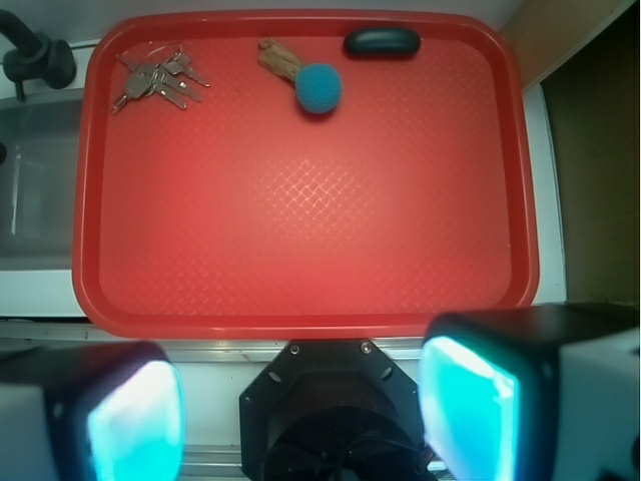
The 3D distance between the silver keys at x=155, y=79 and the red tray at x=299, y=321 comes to 25.9 cm.
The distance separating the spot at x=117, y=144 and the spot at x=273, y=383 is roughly 25.3 cm.
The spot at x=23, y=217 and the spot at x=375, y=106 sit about 35.4 cm from each other.
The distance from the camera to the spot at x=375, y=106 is 30.3 cm.
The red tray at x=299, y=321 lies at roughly 27.8 cm from the camera.
